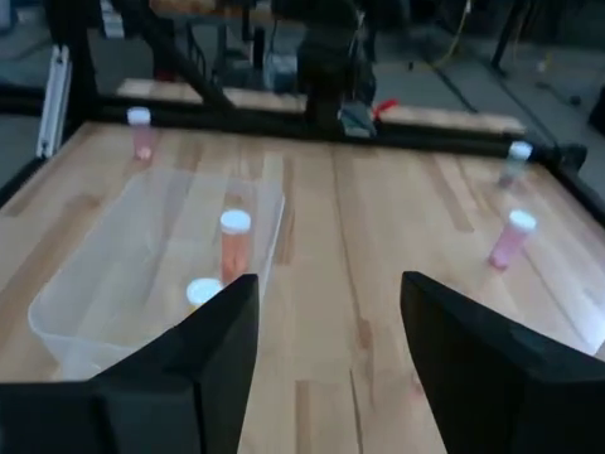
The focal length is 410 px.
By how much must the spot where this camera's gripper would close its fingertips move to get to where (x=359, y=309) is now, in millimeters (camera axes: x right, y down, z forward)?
(41, 56, 261)

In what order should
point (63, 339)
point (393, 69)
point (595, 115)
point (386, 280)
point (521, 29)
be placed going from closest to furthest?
1. point (63, 339)
2. point (386, 280)
3. point (595, 115)
4. point (393, 69)
5. point (521, 29)

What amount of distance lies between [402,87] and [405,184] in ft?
10.22

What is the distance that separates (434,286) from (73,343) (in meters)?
0.21

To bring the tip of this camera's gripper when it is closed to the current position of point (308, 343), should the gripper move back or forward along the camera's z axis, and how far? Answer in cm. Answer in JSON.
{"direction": "forward", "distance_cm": 22.5}

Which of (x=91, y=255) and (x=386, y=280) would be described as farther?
(x=386, y=280)

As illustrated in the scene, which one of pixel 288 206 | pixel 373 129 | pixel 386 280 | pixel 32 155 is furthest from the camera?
pixel 373 129

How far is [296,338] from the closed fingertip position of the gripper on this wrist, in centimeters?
24.0

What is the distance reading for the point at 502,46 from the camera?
14.414ft

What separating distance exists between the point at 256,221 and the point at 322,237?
7.3 centimetres

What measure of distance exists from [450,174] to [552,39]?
194.23 inches

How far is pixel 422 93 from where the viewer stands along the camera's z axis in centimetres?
329.7

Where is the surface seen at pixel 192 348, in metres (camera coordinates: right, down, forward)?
(-0.018, 0.020, 0.066)

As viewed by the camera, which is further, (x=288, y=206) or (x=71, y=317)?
(x=288, y=206)

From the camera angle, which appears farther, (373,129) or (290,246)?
(373,129)

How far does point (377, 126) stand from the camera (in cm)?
64.6

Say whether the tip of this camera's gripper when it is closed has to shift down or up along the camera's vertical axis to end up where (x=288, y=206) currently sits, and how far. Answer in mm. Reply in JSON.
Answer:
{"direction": "up", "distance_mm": 43}

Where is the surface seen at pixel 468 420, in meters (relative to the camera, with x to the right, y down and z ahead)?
(0.031, 0.036, 0.075)

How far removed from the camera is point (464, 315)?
7.9 centimetres

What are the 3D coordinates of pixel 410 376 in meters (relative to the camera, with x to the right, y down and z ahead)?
(0.084, 0.116, 0.320)

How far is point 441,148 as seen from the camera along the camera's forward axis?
636 millimetres

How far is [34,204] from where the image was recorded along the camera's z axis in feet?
1.41

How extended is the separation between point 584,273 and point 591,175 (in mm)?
2653

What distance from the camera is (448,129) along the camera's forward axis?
679 millimetres

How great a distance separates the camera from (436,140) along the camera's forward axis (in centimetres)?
64.0

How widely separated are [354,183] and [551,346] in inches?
18.92

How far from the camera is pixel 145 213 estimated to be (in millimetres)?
384
